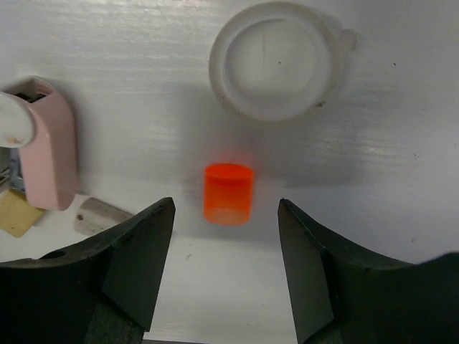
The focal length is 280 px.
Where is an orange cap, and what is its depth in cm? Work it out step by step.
Position in the image: (228, 182)
Endpoints: (227, 224), (229, 163)
Size in pixels = √((229 − 227)² + (224 − 163)²) = 61 px
Real size ≈ 3.3 cm
Distance from the camera = focal length × real size / size in pixels = 280 × 3.3 / 61 = 15.1 cm
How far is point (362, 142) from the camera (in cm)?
14.5
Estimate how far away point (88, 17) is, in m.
0.120
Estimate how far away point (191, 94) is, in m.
0.136
